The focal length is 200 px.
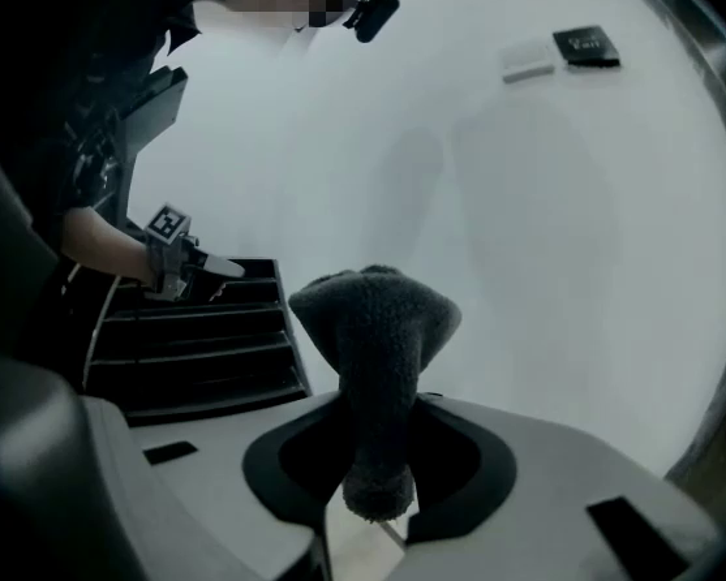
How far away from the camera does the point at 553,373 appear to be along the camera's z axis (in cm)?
16.4

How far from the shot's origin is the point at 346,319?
0.086 meters

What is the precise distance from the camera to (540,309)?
183mm

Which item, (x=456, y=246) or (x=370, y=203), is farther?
(x=370, y=203)

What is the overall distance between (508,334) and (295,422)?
0.265m

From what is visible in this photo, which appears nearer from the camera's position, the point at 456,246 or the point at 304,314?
the point at 304,314

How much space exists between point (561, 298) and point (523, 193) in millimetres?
141

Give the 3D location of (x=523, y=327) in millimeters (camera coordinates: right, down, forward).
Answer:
(201, 47, 200)

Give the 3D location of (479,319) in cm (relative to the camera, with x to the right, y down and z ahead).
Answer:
(16.6, 4.2, 25.3)

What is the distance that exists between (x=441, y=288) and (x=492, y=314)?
93 mm

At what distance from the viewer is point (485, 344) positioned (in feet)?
0.799

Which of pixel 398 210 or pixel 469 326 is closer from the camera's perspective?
pixel 469 326

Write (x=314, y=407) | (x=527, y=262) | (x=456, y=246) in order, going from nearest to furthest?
(x=314, y=407) < (x=527, y=262) < (x=456, y=246)

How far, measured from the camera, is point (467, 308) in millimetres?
268

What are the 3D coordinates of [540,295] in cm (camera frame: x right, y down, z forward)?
(21.2, 0.5, 18.3)

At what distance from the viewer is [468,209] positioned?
259mm

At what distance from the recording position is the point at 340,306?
0.288ft

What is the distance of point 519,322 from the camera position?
0.205m

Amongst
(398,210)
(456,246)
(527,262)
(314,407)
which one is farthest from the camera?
(398,210)

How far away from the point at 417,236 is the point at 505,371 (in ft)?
0.868

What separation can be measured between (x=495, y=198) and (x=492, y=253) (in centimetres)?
7.8

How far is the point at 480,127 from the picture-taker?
0.734 feet

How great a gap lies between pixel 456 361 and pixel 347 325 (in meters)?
0.268
